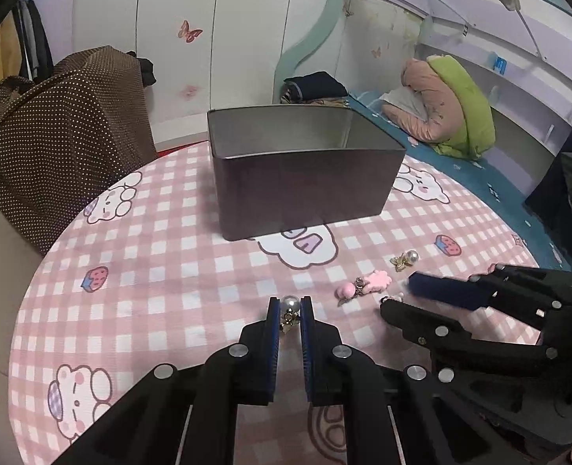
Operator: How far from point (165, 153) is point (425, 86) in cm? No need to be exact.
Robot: 141
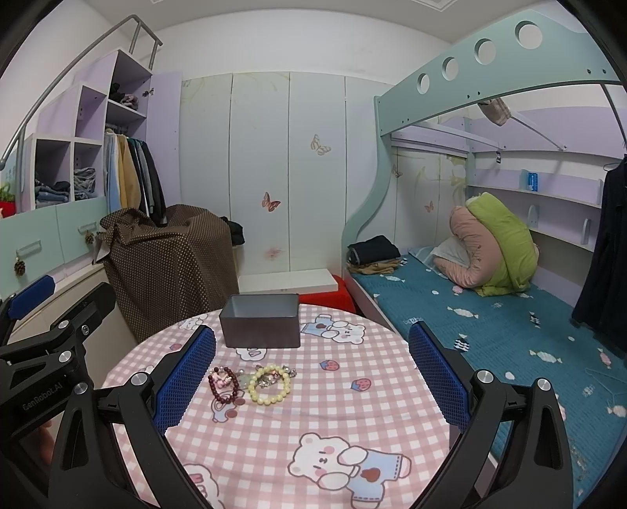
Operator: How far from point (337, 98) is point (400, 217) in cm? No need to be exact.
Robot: 102
